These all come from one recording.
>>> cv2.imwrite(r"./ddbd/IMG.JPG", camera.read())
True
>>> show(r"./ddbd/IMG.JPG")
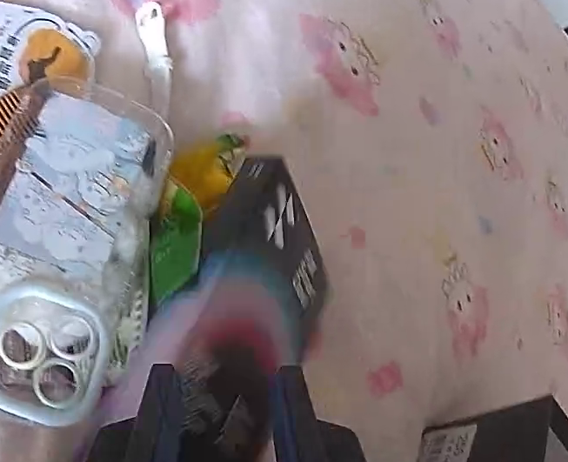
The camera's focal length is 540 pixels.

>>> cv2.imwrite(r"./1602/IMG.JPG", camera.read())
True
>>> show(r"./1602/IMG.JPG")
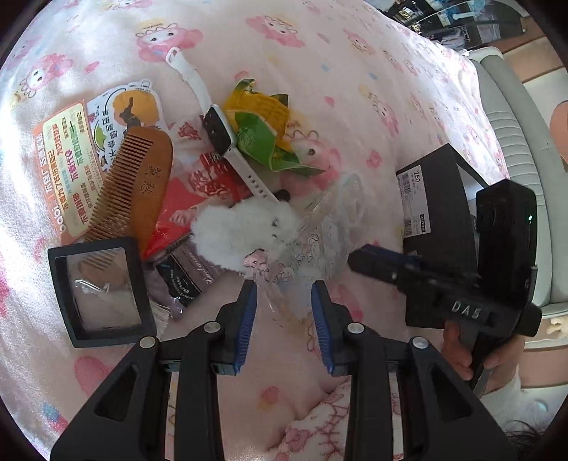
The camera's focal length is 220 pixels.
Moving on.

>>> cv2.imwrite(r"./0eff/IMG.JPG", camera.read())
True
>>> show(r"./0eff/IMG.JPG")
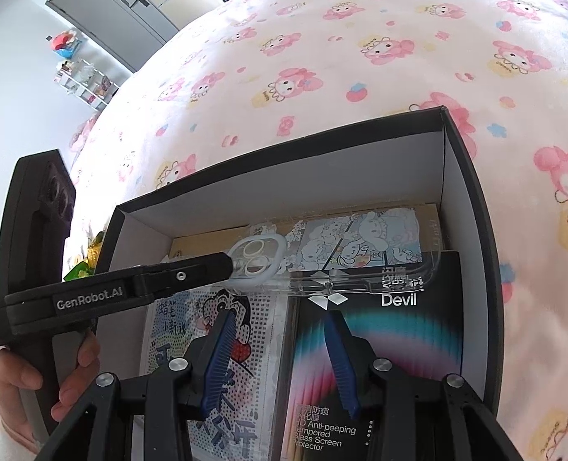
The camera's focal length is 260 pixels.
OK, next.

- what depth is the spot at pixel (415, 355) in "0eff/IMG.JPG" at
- Roughly 11.3 cm.
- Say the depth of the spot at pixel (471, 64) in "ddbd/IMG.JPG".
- Roughly 52.6 cm.
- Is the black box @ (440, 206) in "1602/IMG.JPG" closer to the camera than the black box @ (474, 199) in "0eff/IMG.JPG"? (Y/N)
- N.
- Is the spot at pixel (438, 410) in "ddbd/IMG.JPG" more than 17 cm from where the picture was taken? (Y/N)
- Y.
